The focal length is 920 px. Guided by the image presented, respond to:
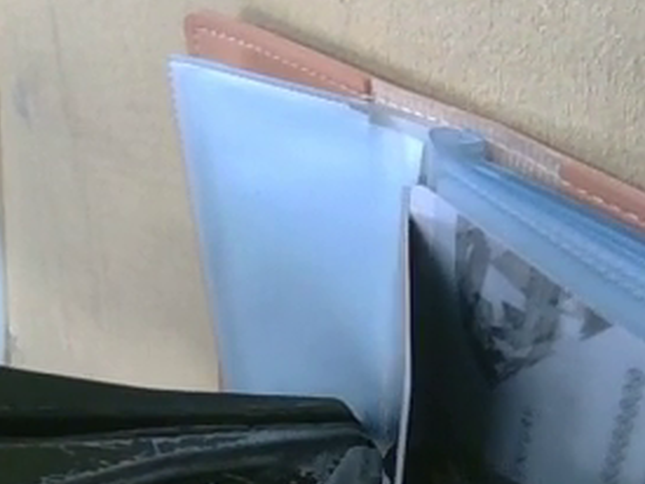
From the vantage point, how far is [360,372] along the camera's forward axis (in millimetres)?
182

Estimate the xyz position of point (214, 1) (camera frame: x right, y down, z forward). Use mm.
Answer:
(-22, -50, 207)

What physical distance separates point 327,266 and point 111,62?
115 mm

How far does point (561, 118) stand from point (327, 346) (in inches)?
3.07

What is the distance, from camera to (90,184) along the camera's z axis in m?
0.30

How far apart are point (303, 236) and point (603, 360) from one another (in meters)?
0.08

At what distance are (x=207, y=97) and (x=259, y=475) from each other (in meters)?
0.07

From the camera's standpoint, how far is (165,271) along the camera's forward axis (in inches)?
10.46

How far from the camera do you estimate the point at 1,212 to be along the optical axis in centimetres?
40.8

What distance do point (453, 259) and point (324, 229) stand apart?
0.04m

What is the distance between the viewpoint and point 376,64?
162mm

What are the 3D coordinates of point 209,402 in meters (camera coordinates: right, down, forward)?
(-0.021, 0.030, 0.171)

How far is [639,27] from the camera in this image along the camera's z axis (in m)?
0.12

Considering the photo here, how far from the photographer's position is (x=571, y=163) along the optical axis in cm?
12.8

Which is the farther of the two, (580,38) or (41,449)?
(41,449)

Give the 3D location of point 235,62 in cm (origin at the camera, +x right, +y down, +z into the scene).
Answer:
(-1.8, -3.7, 20.2)

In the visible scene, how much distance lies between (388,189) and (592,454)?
0.200 ft

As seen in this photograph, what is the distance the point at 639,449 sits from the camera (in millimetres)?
109

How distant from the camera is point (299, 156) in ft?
0.57
